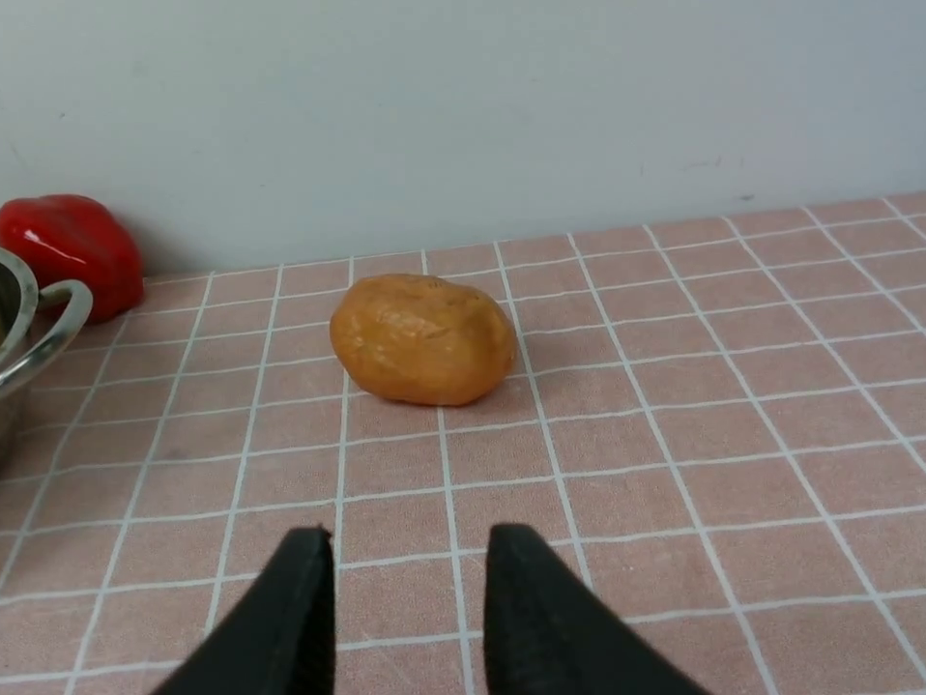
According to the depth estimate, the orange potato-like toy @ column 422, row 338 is 40.8 centimeters from the camera.
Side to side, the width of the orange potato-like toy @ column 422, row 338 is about 6.3 centimeters.
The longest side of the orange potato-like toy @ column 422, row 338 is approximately 9.4 centimeters.
